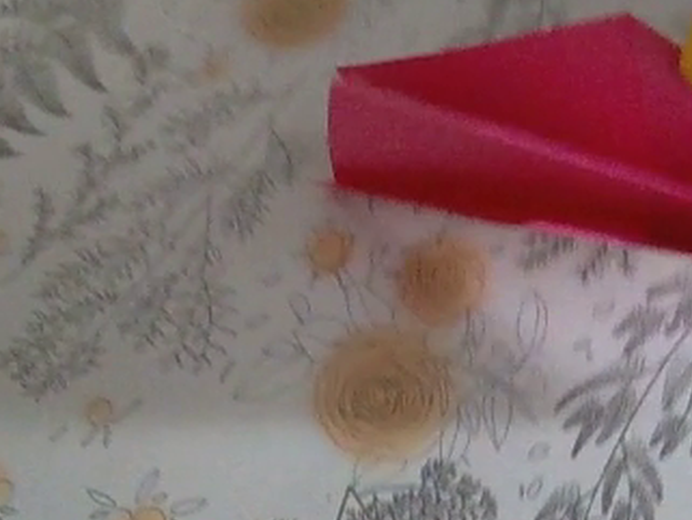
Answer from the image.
Taking depth into account, what's the distance between the surface at (x=261, y=216) and the paper plane @ (x=591, y=141)? (in m) Reply in plain English. The estimated distance from the paper plane @ (x=591, y=141) to the surface at (x=261, y=216) is 0.117 m.
Is the paper plane @ (x=591, y=141) at less than 0.097 m from the camera? Nope
From this vantage point, how far off is the surface at (x=285, y=229)? (in m) Reply in plain English. The surface at (x=285, y=229) lies at roughly 0.286 m from the camera.
Find out if the surface at (x=261, y=216) is farther than 0.5 m from the camera Nope
How much distance separates the camera from the surface at (x=647, y=428)? (in m) Reply in plain English. In camera coordinates, the surface at (x=647, y=428) has a depth of 0.232 m.
I want to know how far the surface at (x=48, y=490) is from the camera. (in m) Reply in plain English. The camera is separated from the surface at (x=48, y=490) by 0.249 m.
Quick check: how far is the surface at (x=363, y=307) from the surface at (x=447, y=339)? (in m) Reply in plain English. The surface at (x=363, y=307) and the surface at (x=447, y=339) are 0.028 m apart.
Could you estimate how far the surface at (x=598, y=428) is from the camera? (in m) Reply in plain English. The camera is separated from the surface at (x=598, y=428) by 0.234 m.
